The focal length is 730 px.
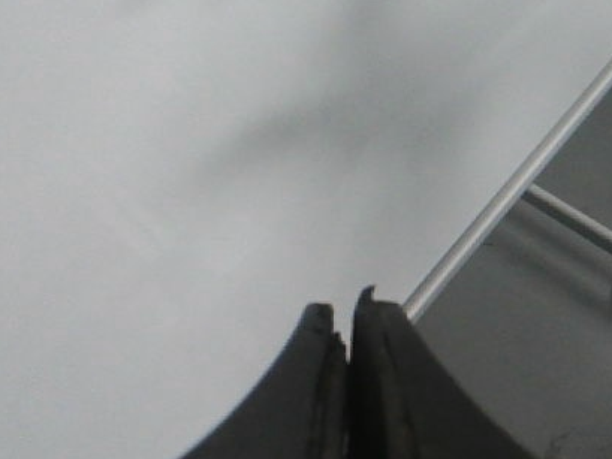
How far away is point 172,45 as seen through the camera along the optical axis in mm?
322

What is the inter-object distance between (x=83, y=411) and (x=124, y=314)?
0.145 feet

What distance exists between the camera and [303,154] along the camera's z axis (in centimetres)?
37.9

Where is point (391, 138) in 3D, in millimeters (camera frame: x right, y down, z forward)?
(49, -52, 415)

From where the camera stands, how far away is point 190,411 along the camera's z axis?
0.368 meters

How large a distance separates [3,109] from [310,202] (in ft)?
0.520

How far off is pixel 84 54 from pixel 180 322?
129 mm

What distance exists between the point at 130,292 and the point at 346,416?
0.246 m

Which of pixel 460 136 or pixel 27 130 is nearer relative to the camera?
pixel 27 130

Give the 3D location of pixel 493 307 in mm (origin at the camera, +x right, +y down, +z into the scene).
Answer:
(326, 136, 1270)

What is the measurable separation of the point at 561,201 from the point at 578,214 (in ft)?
0.384

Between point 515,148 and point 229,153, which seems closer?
point 229,153

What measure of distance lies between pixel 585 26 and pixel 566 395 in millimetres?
824

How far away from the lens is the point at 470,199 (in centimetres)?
46.8

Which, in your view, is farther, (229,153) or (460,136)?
(460,136)

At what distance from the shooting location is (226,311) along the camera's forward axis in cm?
36.8

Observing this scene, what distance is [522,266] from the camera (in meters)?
1.310

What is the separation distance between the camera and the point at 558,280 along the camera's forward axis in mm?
1294

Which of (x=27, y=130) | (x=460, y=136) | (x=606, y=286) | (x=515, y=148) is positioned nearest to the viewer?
(x=27, y=130)

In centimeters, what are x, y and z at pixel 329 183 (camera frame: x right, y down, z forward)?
(1.3, -2.5, 39.4)

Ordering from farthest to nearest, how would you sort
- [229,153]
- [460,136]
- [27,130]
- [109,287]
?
[460,136] > [229,153] > [109,287] > [27,130]

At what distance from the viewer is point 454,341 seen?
1239mm

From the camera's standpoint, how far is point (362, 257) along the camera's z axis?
421mm
